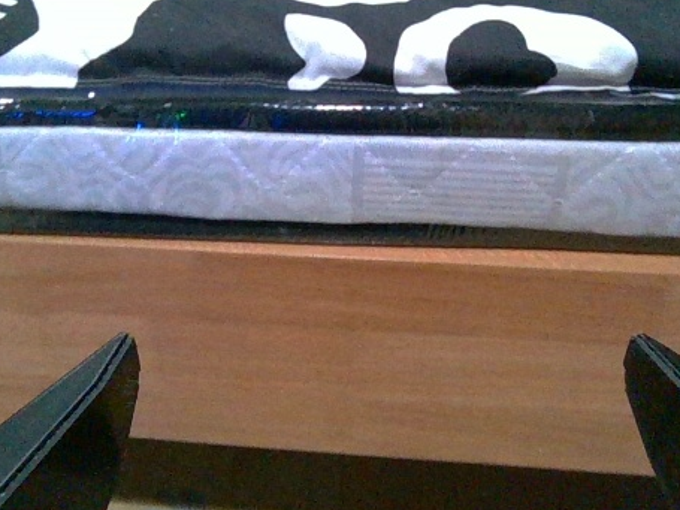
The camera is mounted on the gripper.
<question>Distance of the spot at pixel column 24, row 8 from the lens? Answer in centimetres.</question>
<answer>The spot at pixel column 24, row 8 sits about 31.6 centimeters away.</answer>
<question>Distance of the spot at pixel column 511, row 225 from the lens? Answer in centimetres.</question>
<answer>The spot at pixel column 511, row 225 sits about 29.2 centimeters away.</answer>
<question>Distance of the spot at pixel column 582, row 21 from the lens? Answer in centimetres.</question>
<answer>The spot at pixel column 582, row 21 sits about 28.5 centimeters away.</answer>
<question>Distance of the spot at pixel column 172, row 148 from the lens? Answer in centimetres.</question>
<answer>The spot at pixel column 172, row 148 sits about 28.1 centimeters away.</answer>
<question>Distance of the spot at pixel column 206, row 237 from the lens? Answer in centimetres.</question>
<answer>The spot at pixel column 206, row 237 sits about 30.3 centimeters away.</answer>
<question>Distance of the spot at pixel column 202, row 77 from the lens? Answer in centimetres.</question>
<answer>The spot at pixel column 202, row 77 sits about 28.7 centimeters away.</answer>
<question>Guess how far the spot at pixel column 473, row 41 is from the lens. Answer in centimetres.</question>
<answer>Approximately 27.5 centimeters.</answer>
